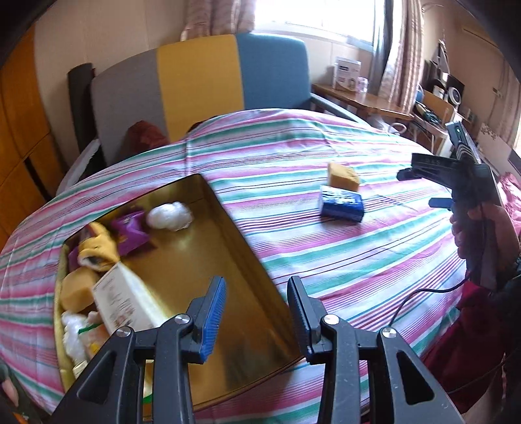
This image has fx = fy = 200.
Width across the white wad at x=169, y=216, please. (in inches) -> 1.5 inches.
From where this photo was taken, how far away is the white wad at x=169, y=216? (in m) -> 0.253 meters.
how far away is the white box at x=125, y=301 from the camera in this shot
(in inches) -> 6.1 inches.
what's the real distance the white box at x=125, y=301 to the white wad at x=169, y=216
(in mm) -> 131 millimeters.
